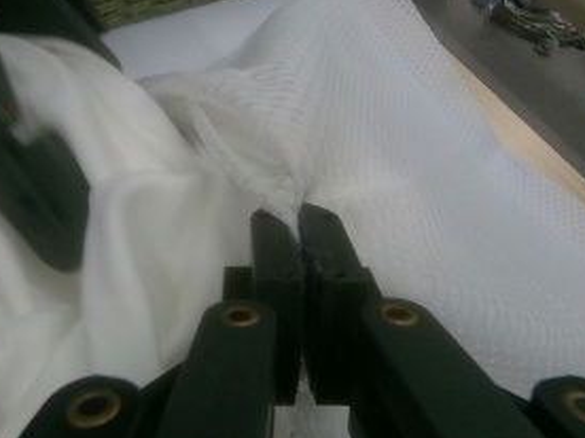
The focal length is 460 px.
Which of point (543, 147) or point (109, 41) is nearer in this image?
point (109, 41)

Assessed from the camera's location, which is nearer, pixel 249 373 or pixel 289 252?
pixel 249 373

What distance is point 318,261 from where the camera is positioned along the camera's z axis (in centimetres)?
8.3

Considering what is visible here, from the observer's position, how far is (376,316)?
2.77 inches

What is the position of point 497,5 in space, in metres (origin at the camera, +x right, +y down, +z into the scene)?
(0.735, -0.777, 1.722)

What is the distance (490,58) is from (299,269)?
5.788 ft

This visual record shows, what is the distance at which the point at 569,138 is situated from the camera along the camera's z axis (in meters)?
1.534

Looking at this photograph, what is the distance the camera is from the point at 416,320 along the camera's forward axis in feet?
0.234

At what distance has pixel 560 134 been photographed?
5.009 feet

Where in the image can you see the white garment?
[149,242]

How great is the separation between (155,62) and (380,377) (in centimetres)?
31.8

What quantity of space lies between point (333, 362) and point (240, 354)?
2.2cm

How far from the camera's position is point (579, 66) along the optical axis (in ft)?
5.801

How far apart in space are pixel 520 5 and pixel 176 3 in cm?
171.6

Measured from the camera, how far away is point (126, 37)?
1.084 feet

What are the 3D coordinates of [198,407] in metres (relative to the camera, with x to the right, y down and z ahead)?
(-0.011, 0.022, 0.053)

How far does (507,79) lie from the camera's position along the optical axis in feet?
5.209

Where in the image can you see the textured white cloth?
[456,168]

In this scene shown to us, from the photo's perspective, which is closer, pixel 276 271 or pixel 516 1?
pixel 276 271
